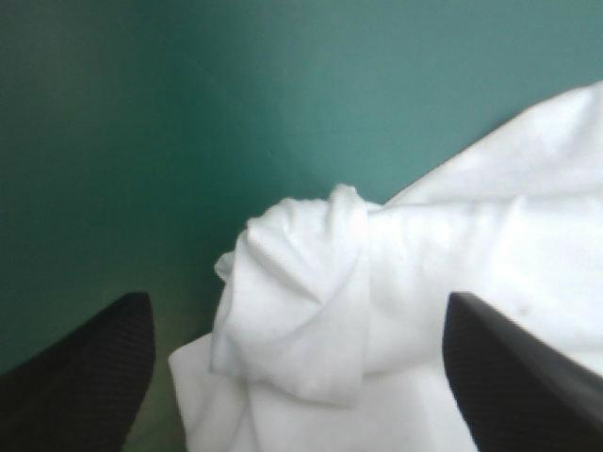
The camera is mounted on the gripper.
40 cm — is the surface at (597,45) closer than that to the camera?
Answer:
Yes
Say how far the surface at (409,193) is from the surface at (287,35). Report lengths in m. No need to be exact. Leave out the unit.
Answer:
0.08
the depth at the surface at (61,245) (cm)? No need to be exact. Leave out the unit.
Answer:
19
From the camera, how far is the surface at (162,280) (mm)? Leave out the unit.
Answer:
184
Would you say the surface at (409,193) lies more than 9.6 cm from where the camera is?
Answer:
Yes
